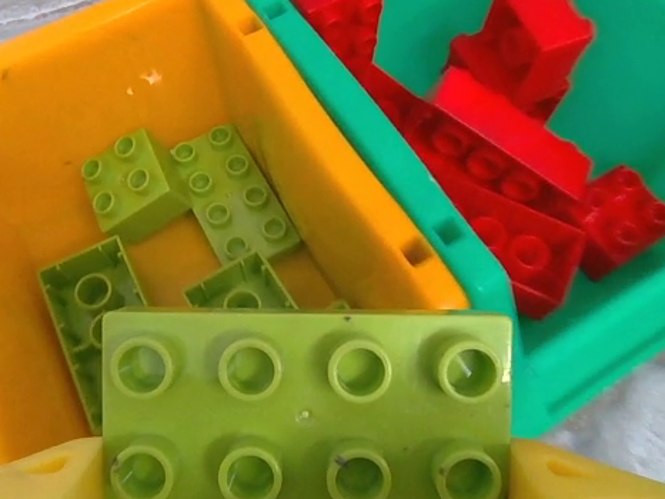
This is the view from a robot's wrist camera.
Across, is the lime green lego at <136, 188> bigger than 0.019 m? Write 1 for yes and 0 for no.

1

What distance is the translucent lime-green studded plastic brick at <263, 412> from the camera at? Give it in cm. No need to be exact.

8 cm

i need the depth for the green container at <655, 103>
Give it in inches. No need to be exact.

8 in

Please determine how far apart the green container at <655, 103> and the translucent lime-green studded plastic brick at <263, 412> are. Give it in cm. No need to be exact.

19 cm

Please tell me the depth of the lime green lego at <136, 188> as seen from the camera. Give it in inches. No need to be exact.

8 in

